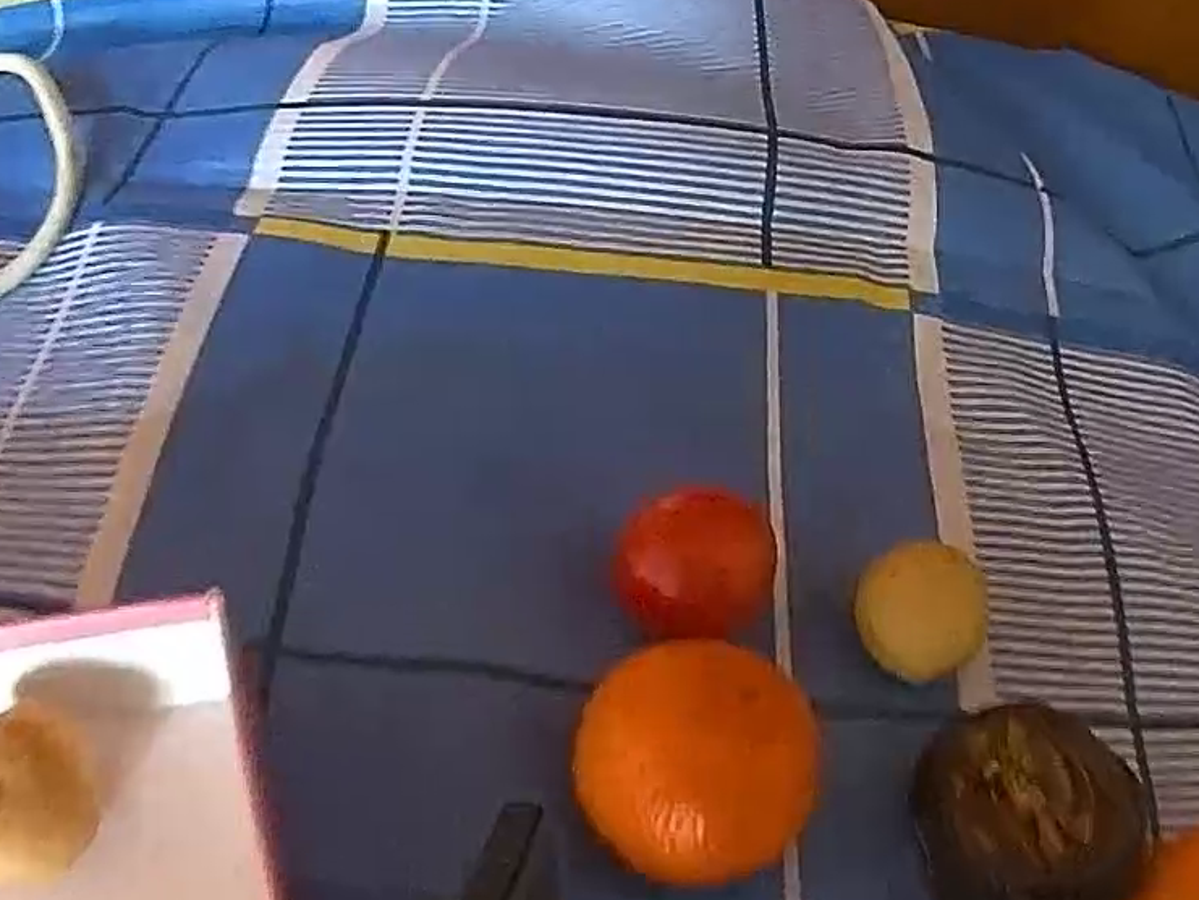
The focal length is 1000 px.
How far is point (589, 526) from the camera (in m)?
0.194
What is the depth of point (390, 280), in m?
0.217
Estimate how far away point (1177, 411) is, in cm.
24.5
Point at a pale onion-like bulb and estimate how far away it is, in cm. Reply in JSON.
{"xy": [26, 790], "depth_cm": 12.2}
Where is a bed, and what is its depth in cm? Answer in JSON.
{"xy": [565, 347], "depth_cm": 21.6}
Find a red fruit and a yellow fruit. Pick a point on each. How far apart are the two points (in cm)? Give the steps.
Red fruit: at (696, 560), depth ≈ 17.3 cm
Yellow fruit: at (921, 611), depth ≈ 18.0 cm
Difference in the image plane ≈ 4.2 cm
Depth difference = 18.0 - 17.3 = 0.7 cm
Distance = √(difference in the image plane² + depth difference²) = √(4.2² + 0.7²) = 4.3 cm
